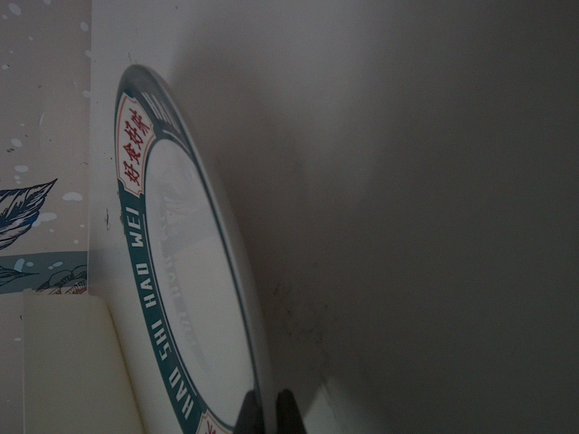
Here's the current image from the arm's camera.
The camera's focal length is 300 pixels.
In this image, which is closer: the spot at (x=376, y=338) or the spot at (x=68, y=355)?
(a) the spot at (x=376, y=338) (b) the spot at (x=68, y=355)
(a) the spot at (x=376, y=338)

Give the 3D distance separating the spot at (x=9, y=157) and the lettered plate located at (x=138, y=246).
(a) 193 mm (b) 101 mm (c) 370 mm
(c) 370 mm

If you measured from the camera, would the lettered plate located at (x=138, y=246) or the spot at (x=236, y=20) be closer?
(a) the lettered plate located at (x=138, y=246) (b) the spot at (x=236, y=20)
(b) the spot at (x=236, y=20)

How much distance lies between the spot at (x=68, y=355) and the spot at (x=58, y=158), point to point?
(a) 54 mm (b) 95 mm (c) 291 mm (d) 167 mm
(c) 291 mm

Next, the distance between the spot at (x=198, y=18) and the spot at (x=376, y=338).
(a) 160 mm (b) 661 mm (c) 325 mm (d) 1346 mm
(a) 160 mm

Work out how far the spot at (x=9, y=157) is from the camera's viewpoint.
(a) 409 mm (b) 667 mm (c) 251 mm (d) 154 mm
(a) 409 mm

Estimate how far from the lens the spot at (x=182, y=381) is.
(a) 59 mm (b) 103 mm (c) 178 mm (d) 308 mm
(c) 178 mm

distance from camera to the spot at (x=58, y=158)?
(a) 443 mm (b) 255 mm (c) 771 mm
(a) 443 mm

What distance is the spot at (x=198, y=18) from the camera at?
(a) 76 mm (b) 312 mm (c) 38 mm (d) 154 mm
(d) 154 mm

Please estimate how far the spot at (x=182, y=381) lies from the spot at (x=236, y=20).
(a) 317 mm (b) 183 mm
(b) 183 mm

